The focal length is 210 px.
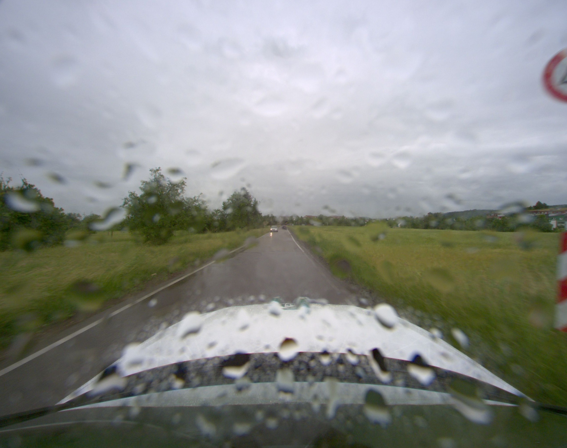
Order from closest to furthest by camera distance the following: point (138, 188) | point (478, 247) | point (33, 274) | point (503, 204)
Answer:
point (503, 204)
point (33, 274)
point (478, 247)
point (138, 188)

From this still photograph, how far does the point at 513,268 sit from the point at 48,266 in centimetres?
1018

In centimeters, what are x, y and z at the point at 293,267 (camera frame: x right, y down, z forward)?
(24, 168, 799)

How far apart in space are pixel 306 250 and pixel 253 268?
230 inches

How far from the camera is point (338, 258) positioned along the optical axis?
25.4ft

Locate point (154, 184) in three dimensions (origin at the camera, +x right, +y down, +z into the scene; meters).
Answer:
(-9.07, -2.54, 14.46)

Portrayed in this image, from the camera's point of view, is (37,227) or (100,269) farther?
(37,227)

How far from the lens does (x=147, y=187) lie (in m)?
13.4

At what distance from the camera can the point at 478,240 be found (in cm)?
1407

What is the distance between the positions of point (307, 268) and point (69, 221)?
19611 millimetres

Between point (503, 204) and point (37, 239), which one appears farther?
point (37, 239)

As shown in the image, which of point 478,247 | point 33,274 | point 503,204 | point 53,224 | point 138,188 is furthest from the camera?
point 53,224

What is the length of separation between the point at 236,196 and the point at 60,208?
3035 centimetres

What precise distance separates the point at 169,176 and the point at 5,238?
988 centimetres

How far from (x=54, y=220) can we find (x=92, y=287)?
16.6 m

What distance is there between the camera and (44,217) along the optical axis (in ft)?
47.9

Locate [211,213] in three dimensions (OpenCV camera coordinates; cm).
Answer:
(-1980, -246, 5555)

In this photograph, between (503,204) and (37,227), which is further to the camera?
(37,227)

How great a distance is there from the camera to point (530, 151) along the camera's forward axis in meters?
2.31

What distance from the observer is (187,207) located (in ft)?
52.7

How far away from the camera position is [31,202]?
14.4 meters

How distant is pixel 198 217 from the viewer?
50.0 feet

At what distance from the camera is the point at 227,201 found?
47019 millimetres
